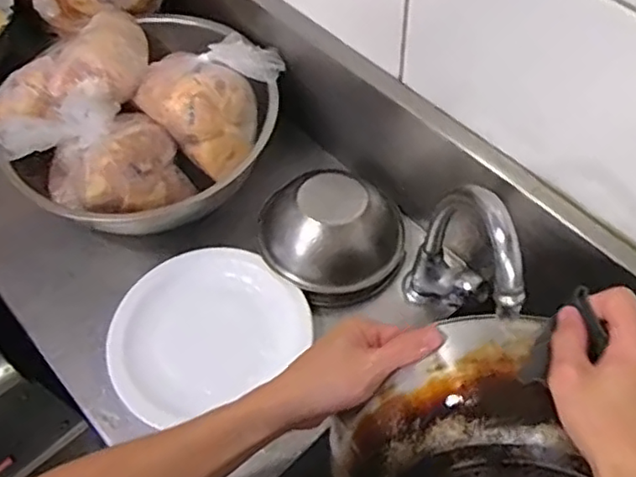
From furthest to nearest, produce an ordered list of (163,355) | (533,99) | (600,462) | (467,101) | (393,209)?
(393,209) → (163,355) → (467,101) → (533,99) → (600,462)

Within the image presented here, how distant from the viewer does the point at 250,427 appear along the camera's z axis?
1.493ft

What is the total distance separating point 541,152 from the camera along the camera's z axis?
52.0cm

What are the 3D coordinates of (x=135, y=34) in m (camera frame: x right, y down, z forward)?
(-0.201, -0.224, 0.708)

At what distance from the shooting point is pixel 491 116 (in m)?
0.551

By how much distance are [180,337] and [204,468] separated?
211 millimetres

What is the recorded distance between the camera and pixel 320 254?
2.095 ft

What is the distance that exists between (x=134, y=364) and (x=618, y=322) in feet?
1.429

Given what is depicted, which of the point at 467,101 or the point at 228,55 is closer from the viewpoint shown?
the point at 467,101

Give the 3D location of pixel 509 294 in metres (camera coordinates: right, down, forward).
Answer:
(0.119, 0.034, 0.397)

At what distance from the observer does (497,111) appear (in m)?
0.543

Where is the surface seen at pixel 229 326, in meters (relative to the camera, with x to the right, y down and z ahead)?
(-0.088, 0.088, 0.641)

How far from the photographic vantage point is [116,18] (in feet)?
2.341

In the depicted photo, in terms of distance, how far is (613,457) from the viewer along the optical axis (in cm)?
35.8

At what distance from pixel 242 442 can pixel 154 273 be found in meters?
0.243

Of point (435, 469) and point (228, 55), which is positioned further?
point (228, 55)

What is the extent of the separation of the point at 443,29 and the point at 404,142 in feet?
0.586

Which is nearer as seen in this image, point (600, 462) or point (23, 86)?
point (600, 462)

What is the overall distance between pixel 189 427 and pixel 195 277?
0.214 metres

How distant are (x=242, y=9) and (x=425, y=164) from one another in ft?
0.989

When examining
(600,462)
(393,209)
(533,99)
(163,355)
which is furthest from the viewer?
(393,209)

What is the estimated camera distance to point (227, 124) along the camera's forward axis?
0.674 m

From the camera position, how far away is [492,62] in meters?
0.523
